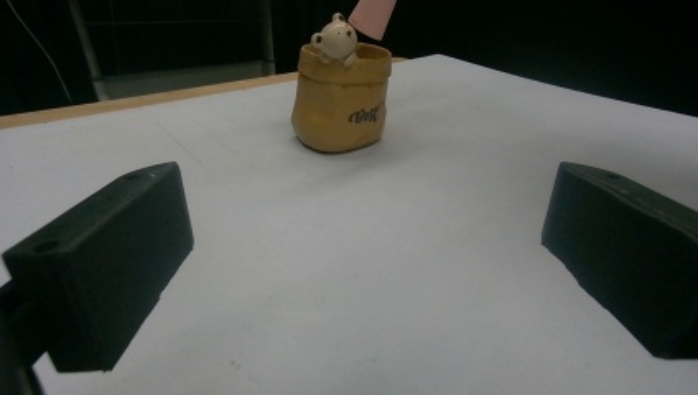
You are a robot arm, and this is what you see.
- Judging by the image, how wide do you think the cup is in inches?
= 2.9
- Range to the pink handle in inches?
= 10.1
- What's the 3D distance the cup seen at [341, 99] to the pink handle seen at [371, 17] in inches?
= 2.4
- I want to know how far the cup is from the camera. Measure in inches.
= 11.0
